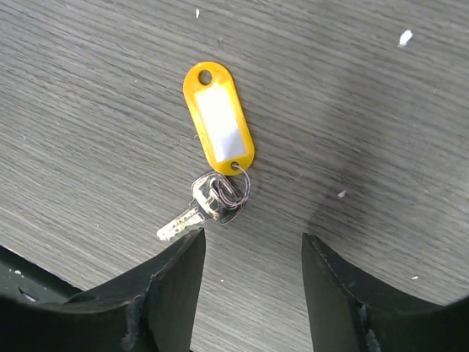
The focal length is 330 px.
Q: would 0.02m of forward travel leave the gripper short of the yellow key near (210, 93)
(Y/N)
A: Y.
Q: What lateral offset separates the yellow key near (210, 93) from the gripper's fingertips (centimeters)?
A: 1.7 to the left
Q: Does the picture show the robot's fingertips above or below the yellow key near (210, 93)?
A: Below.
